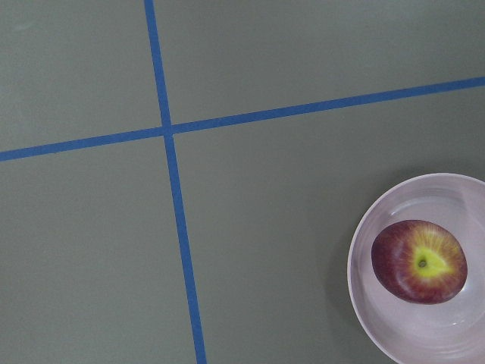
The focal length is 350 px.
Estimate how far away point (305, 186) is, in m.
0.380
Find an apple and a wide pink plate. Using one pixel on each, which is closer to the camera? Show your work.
Apple: pixel (418, 258), depth ≈ 30.5 cm
Wide pink plate: pixel (442, 333), depth ≈ 36.4 cm
Comparison: 30.5 < 36.4
Closer to the camera: apple
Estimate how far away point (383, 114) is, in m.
0.386
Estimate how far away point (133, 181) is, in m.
0.380
